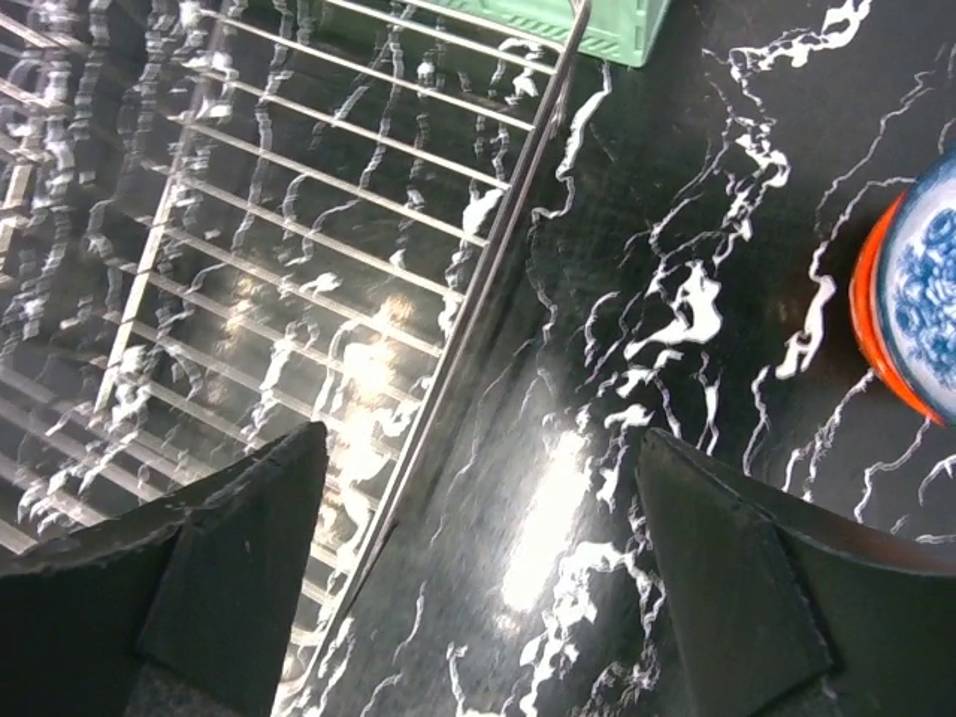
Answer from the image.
how far left or right do the fingers have to go to be in line with the blue-flowered bowl at pixel x=914, y=287
Answer in centimetres.

Right: 17.8 cm

how far left or right do the fingers have to go to be in line with the orange bowl at pixel x=864, y=275
Answer in centimetres.

Right: 15.2 cm

how far left or right do the fingers have to go to be in line with the rack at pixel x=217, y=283
Answer in centimetres.

Left: 16.1 cm

